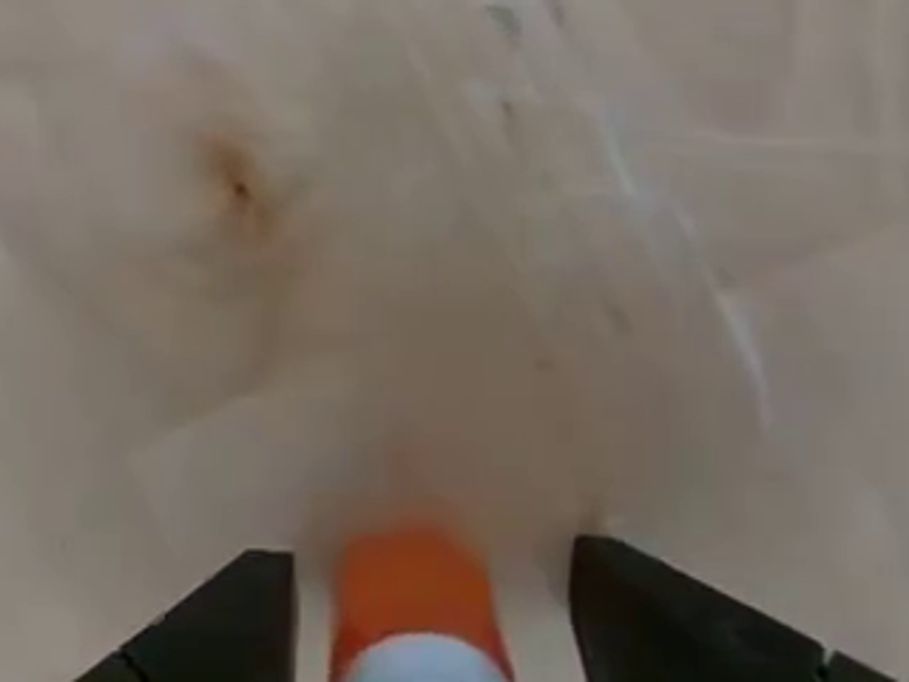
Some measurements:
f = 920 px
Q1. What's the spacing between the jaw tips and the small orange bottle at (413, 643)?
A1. 0.9 in.

